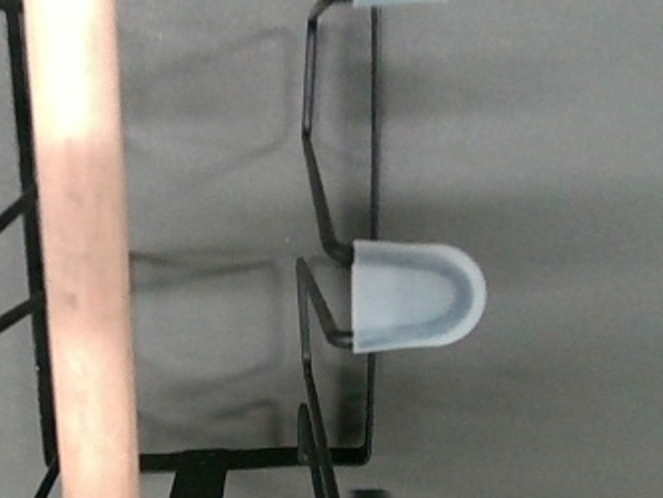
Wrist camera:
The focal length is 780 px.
Operator: does the point at (424, 101) exceed 13 centimeters in distance from the camera
Robot: yes
Operator: What's the camera's distance to the rod at (78, 175) in centimetres?
Robot: about 11.0 centimeters
Operator: What is the distance between the camera and the point at (480, 373) in centimetres?
Robot: about 31.7 centimeters
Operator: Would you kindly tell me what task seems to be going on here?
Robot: The camera seems to be held over a black wire rack, but no clear task can be made out.
Operator: checking depth order, the point at (410, 267) or the point at (166, 403) nearer the camera?
Robot: the point at (410, 267)
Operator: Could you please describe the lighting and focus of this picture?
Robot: The image is rather soft and grainy, with faint shadows on the background and a bright patch at the upper left.
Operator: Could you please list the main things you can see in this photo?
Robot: Black wire rack, pale rubbery tip, wooden bar, grey surface
